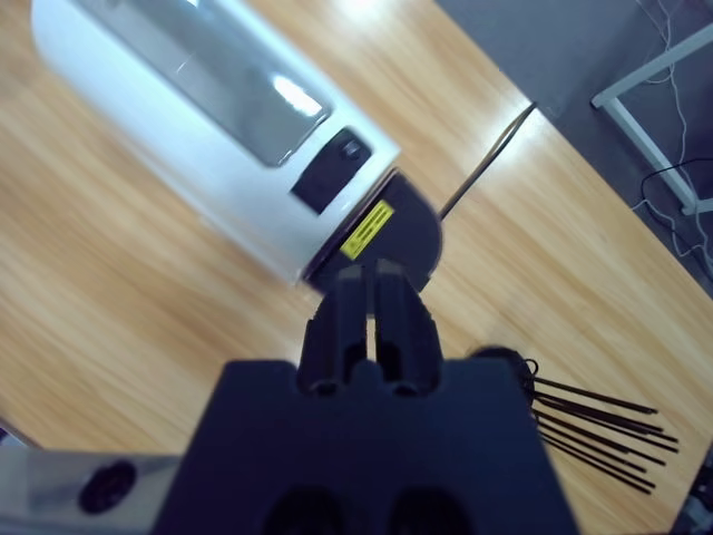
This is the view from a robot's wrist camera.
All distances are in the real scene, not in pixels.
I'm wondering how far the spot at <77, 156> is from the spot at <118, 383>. ~23.6 cm.
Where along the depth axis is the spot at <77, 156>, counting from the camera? ~33.2 cm.
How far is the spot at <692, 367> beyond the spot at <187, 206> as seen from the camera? ~16.7 cm.
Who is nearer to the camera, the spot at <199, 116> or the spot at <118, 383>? The spot at <199, 116>.
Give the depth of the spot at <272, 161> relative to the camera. ~16.9 cm.
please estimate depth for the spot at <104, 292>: ~33.2 cm.
